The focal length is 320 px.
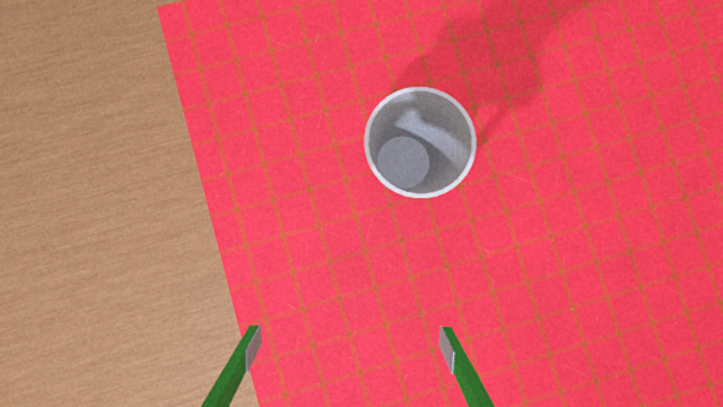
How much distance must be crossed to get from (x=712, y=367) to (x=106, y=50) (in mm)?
1683

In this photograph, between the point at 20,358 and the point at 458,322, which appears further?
the point at 20,358

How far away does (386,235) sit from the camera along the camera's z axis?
295 mm

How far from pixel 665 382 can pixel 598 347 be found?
7.1 centimetres

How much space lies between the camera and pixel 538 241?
29.8cm

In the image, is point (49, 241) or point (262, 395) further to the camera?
point (49, 241)

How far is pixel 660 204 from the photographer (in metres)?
0.304

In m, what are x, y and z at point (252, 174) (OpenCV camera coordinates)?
(-0.101, -0.027, 0.295)

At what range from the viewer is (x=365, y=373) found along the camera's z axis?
0.287 m

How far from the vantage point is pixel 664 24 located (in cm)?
31.5

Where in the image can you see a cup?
(419, 143)

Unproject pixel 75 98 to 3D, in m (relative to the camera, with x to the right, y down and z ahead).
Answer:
(-1.034, -0.377, 1.143)

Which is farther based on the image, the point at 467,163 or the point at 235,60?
the point at 235,60

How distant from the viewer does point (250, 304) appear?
0.288 meters

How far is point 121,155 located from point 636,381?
1438 millimetres

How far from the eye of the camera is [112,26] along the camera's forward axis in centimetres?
116.3

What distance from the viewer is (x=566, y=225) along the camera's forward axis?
0.300 meters

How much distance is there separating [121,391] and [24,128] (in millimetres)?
992
